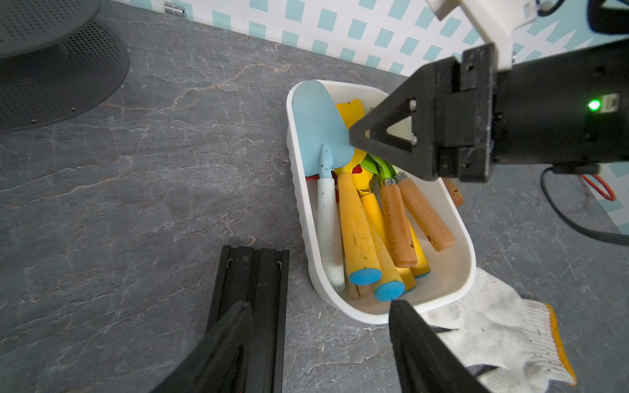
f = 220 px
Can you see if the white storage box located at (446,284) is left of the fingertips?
No.
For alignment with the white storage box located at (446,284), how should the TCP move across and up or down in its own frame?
Shift 11.8cm right and 7.5cm down.
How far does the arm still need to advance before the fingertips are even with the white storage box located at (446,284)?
About 8.1cm, forward only.
